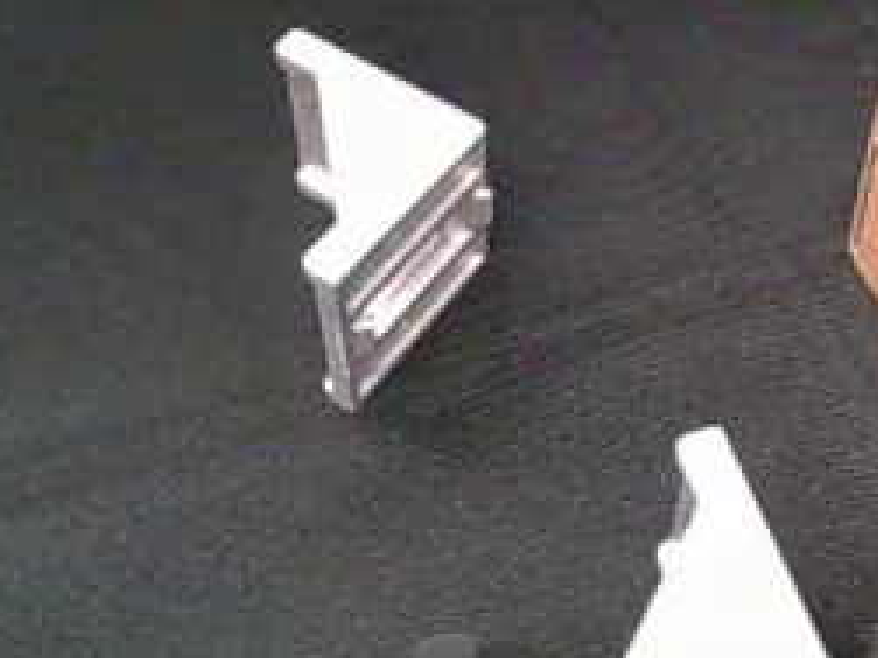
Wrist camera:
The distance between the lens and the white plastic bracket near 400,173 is 21.1 cm.
